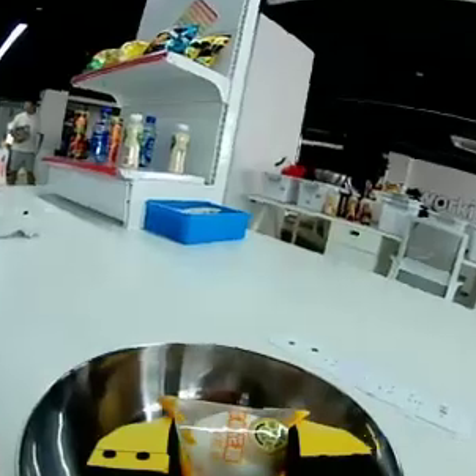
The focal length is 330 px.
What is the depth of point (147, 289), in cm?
54.5
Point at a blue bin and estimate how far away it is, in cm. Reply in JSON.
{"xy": [197, 219], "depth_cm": 86.5}
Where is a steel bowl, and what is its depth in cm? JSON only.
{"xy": [79, 410], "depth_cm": 16.6}
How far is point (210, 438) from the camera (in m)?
0.094
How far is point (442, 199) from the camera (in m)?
6.716
